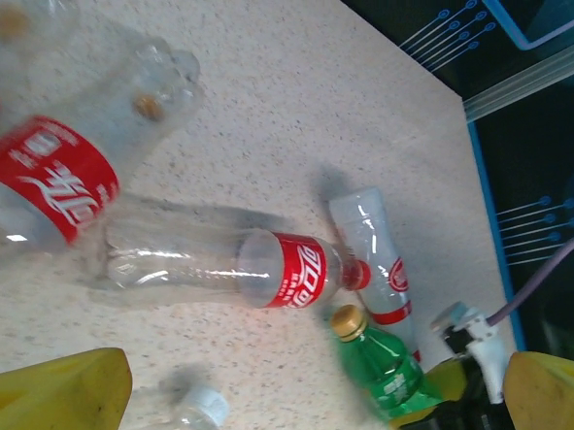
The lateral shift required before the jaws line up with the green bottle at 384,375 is six centimetres right.
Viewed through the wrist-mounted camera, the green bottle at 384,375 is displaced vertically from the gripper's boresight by twenty centimetres down.
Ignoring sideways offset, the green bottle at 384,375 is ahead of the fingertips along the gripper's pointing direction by eighteen centimetres.
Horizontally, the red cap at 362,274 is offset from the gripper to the right.
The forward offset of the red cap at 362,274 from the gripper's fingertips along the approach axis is twenty-four centimetres.
